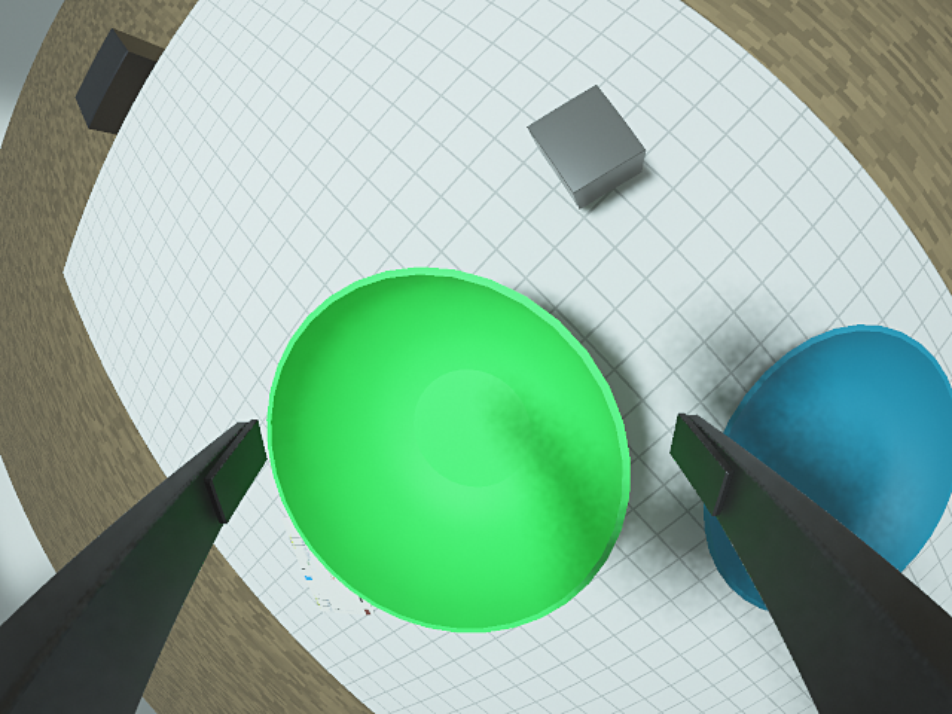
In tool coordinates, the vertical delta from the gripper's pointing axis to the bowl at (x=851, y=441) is five centimetres down.
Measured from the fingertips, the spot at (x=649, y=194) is seventeen centimetres away.
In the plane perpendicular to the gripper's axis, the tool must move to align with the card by eleven centimetres left and twenty-one centimetres down.
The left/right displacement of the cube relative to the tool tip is five centimetres right.
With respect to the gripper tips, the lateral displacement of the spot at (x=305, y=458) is nine centimetres left.
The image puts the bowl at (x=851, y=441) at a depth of nineteen centimetres.
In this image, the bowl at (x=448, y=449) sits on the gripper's left.
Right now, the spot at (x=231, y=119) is thirty-two centimetres from the gripper tips.
